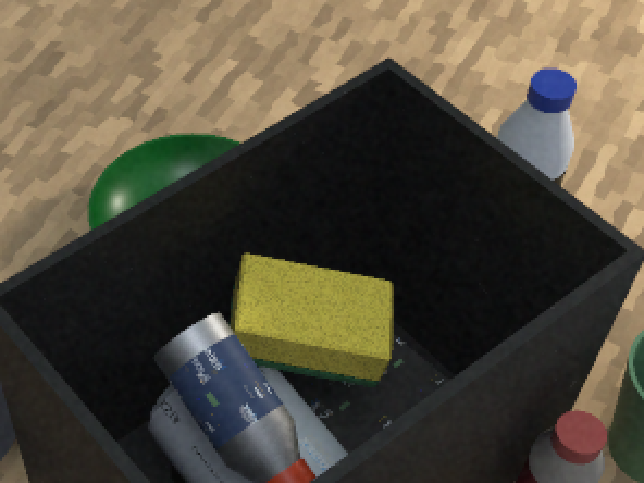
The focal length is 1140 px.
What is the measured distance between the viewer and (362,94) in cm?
71.9

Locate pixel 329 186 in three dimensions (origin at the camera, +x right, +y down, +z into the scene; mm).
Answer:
(4, -36, 763)

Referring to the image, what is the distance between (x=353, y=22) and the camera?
108.9cm

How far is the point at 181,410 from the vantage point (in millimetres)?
665

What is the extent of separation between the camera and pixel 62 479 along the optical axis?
65.2 centimetres

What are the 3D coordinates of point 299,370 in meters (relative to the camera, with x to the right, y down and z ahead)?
(-0.014, 0.077, 0.679)

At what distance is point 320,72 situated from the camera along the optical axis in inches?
41.05

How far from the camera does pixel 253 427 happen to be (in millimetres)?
607

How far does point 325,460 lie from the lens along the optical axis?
25.77 inches

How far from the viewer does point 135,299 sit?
0.684m

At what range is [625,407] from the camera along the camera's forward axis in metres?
0.760

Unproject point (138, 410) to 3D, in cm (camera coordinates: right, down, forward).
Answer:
(-12.7, 11.7, 77.4)
